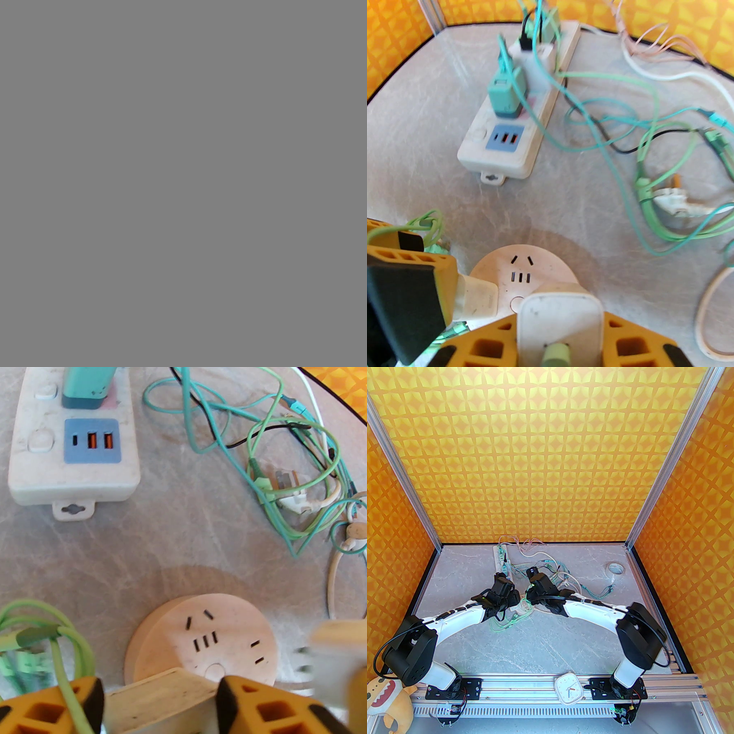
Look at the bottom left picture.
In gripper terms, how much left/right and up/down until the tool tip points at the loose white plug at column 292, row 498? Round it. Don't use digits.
right: thirteen centimetres and up: two centimetres

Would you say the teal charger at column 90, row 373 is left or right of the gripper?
left

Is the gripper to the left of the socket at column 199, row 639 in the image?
yes

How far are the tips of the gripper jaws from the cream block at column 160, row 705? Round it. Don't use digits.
two centimetres

